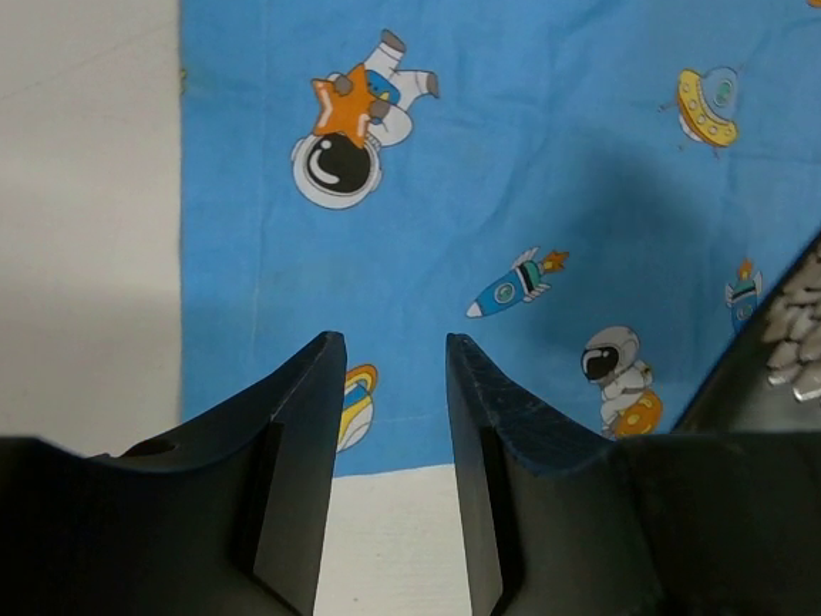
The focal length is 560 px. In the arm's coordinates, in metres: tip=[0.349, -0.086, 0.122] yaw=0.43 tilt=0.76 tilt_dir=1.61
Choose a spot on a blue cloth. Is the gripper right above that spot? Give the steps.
Blue cloth: pixel (639, 117)
Spot straight below the gripper: (320, 274)
Gap right in the picture: about 0.165 m
Gap up in the picture: about 0.072 m
Picture right, in the arm's axes = (cos(yaw), sin(yaw)) = (cos(0.43), sin(0.43)) = (0.909, 0.417)
Picture up, in the arm's axes = (-sin(yaw), cos(yaw)) = (-0.417, 0.909)
Move = gap right * picture right + gap up * picture up = 0.165 * (0.909, 0.417) + 0.072 * (-0.417, 0.909) = (0.120, 0.134) m
Target = tip + move = (0.349, -0.086) + (0.120, 0.134) = (0.469, 0.048) m
Length of the move = sqrt(0.120^2 + 0.134^2) = 0.180 m
Lined up (within 0.02 m)? 0.180 >= 0.02, so no
